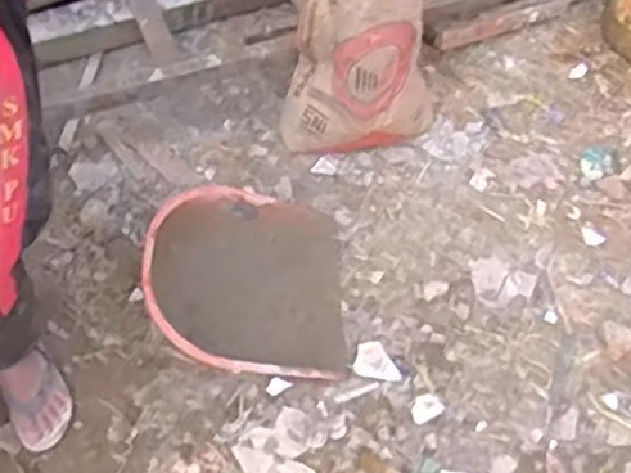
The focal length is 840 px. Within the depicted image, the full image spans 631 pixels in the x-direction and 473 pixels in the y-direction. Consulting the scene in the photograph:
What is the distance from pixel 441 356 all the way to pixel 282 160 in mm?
579

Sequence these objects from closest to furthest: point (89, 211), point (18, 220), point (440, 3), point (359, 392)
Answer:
point (18, 220) → point (359, 392) → point (89, 211) → point (440, 3)

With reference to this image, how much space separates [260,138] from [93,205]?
0.420 metres

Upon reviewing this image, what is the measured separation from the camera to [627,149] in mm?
2033

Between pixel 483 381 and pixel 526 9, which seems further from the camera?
pixel 526 9

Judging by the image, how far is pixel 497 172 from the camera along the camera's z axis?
1.967m

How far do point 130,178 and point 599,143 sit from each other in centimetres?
112.0

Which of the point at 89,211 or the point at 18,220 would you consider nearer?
the point at 18,220

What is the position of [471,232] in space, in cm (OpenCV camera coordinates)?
(34.3, -1.1, 186.8)

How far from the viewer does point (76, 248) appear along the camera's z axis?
5.769ft

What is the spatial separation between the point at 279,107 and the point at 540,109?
652 mm

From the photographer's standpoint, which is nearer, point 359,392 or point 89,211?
point 359,392

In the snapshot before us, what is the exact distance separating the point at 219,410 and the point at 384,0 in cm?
84.2

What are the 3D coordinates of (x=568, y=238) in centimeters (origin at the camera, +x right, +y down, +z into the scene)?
(55.5, 0.3, 186.8)

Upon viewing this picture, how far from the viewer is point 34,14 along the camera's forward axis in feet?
6.256

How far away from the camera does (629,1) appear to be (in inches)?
83.62

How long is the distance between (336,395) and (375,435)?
10.4 cm

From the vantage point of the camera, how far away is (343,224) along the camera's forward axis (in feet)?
6.093

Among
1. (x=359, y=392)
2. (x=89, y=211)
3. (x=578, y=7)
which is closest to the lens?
(x=359, y=392)

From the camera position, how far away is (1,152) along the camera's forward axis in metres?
1.077

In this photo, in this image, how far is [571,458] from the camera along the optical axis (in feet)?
5.215

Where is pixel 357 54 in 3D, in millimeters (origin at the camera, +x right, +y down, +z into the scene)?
(86, -367, 1675)

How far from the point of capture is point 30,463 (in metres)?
1.502
